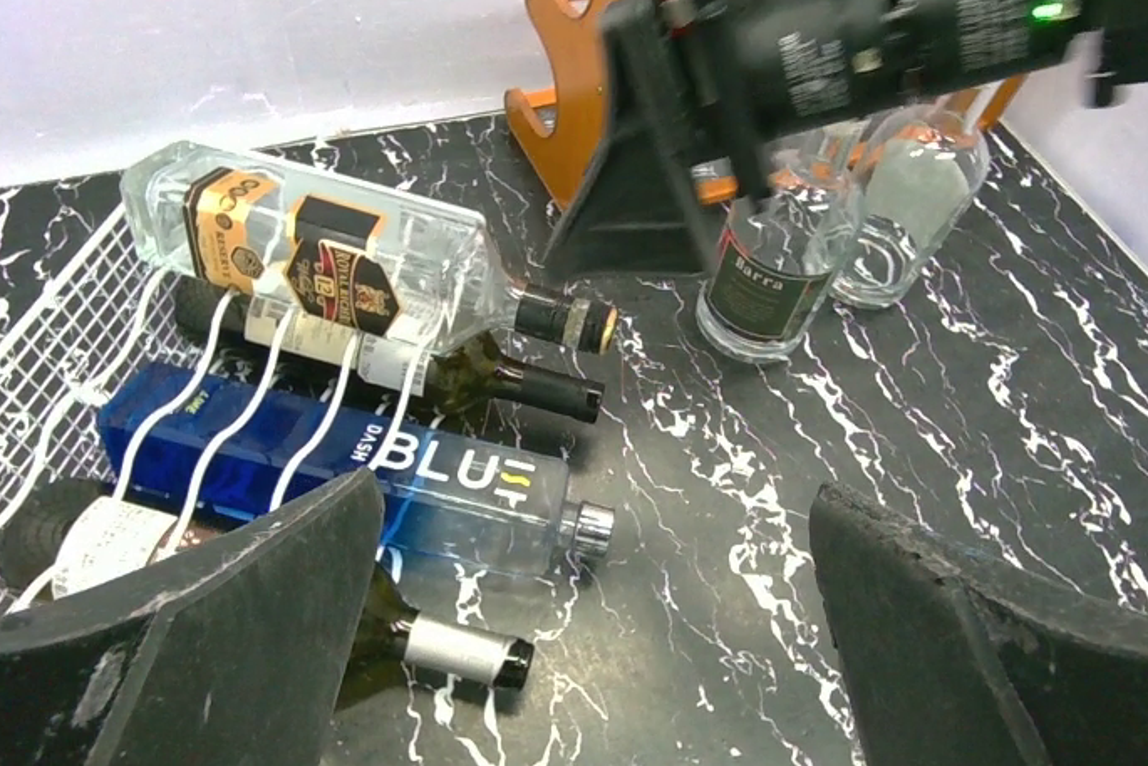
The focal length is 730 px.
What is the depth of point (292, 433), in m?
0.429
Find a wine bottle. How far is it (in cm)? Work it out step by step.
Position in the image: (330, 243)
Endpoints: (123, 181), (613, 330)
Span in pixels = √((613 − 123)² + (330 − 181)²) = 512 px
Real span ≈ 28.1 cm
Depth = focal length × real span ÷ span in pixels = 730 × 28.1 ÷ 512 = 40.1 cm
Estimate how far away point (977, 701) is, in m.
0.082
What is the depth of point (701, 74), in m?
0.248
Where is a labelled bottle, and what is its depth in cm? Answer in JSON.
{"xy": [483, 512], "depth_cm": 42.2}
